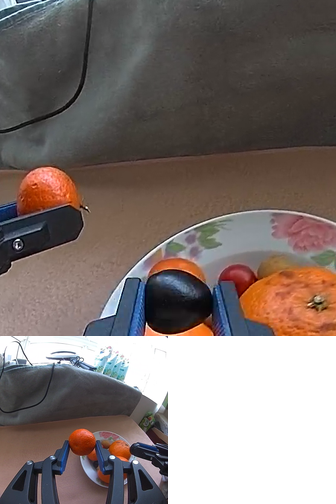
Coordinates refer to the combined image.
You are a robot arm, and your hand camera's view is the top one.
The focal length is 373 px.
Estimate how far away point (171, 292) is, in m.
0.118
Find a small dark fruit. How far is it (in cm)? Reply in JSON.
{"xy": [177, 302], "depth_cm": 11.7}
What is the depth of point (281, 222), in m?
0.240
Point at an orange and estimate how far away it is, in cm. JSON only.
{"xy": [47, 191], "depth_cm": 18.4}
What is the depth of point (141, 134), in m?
0.330
